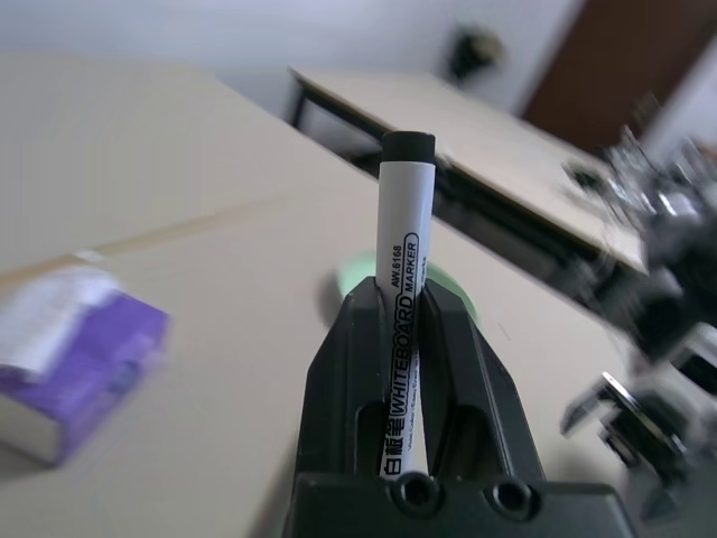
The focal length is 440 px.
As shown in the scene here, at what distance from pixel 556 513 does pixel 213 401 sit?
0.371m

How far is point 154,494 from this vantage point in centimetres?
31.0

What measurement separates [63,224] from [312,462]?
0.547 m

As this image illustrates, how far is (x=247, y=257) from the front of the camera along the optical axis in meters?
0.578

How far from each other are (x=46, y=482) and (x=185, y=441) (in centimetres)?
9.0

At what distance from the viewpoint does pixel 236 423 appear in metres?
0.378

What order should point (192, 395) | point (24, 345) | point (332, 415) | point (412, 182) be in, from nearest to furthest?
1. point (332, 415)
2. point (412, 182)
3. point (24, 345)
4. point (192, 395)

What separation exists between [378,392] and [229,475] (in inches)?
11.97

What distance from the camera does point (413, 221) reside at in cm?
12.0

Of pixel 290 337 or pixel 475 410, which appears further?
pixel 290 337

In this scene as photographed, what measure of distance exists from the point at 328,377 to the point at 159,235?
519mm

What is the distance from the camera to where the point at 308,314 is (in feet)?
1.722

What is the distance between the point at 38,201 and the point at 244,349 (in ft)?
1.047

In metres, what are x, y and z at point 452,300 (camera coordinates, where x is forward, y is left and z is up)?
(0.115, -0.024, -0.008)

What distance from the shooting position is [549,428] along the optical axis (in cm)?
51.8

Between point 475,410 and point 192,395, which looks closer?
point 475,410

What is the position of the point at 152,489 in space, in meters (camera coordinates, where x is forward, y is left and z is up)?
(0.312, 0.146, -0.155)

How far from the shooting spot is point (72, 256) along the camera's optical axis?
46.8 cm

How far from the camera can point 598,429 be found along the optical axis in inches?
21.69

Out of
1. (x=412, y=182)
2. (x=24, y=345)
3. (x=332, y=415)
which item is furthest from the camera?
(x=24, y=345)

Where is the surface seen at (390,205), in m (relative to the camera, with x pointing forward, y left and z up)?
(0.120, -0.009, 0.018)

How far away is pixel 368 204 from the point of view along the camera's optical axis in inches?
33.73

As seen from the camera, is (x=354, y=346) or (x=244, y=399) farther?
(x=244, y=399)
